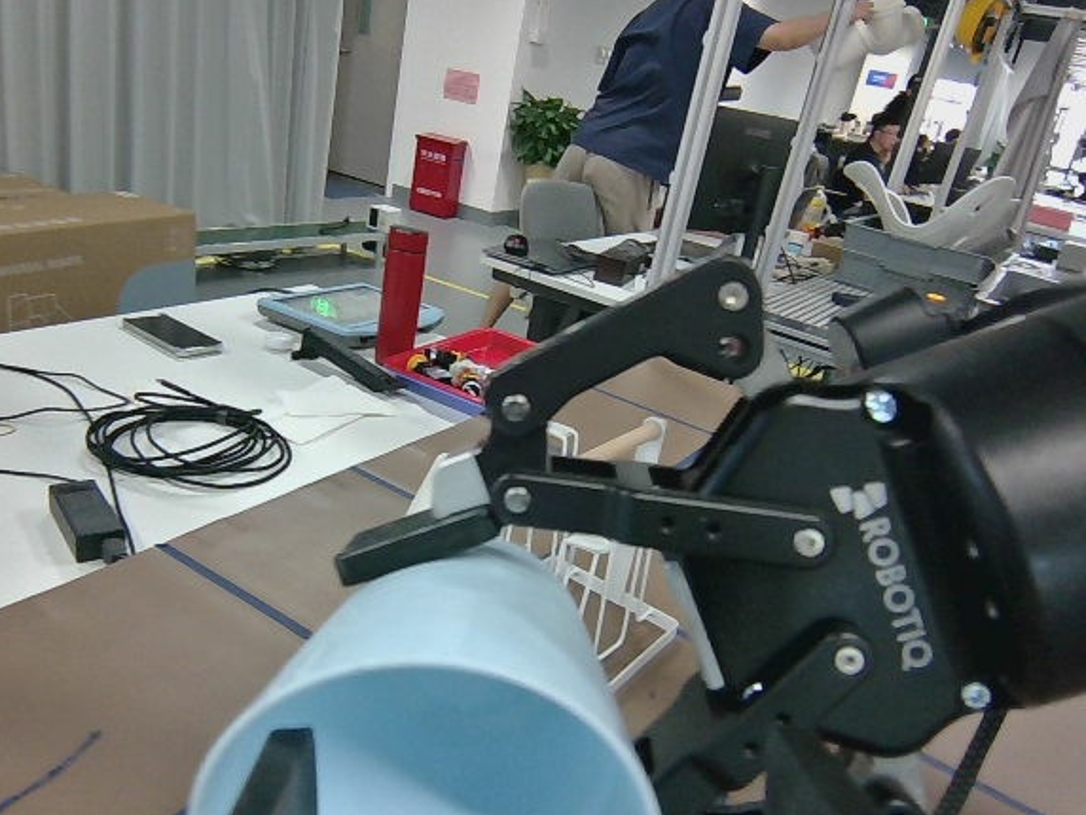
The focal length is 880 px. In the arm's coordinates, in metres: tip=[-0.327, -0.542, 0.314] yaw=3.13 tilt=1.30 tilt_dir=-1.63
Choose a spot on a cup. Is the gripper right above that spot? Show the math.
Cup: pixel (476, 768)
Going straight down, the gripper lands at: (552, 756)
Offset right in the picture ≈ -0.011 m
Offset up in the picture ≈ 0.015 m
Picture right, in the arm's axes = (cos(yaw), sin(yaw)) = (cos(3.13), sin(3.13)) = (-1.000, 0.012)
Picture up, in the arm's axes = (-sin(yaw), cos(yaw)) = (-0.012, -1.000)
Move = offset right · picture right + offset up · picture up = -0.011 · (-1.000, 0.012) + 0.015 · (-0.012, -1.000) = (0.011, -0.015) m
New position = tip + move = (-0.327, -0.542) + (0.011, -0.015) = (-0.316, -0.557) m
Distance to move = √(0.011² + (-0.015)²) = 0.019 m
Lined up (within 0.02 m)? 0.019 < 0.02, so yes
